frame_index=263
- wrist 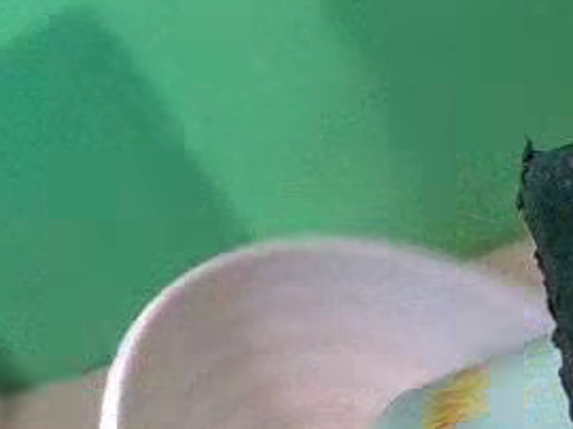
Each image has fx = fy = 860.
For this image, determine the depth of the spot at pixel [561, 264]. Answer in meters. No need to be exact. 0.10 m.
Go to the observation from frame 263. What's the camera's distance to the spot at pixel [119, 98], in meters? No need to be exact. 0.37 m.
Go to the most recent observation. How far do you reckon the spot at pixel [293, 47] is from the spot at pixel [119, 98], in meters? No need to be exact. 0.08 m.
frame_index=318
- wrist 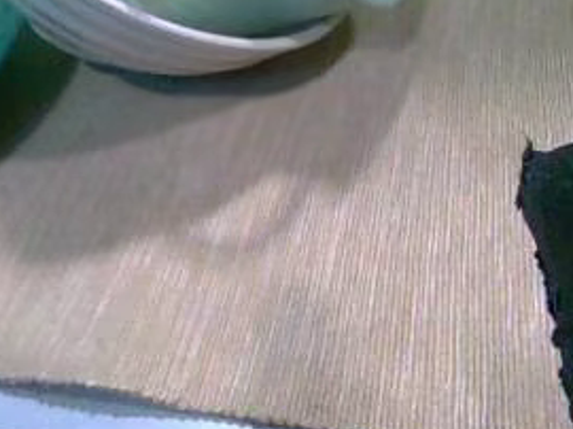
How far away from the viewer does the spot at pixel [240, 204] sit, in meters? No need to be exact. 0.26 m.
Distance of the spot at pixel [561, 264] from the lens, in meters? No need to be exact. 0.10 m.
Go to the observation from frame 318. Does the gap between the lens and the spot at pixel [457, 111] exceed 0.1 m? Yep.
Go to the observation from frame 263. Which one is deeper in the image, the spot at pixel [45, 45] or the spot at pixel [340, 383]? The spot at pixel [45, 45].
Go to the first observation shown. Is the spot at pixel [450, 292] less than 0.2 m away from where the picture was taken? Nope.
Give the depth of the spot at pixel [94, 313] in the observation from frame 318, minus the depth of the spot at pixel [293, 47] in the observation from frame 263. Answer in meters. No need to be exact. -0.10 m.
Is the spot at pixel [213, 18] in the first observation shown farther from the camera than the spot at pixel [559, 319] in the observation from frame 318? Yep.
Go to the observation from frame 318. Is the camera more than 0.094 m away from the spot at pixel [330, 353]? Yep.
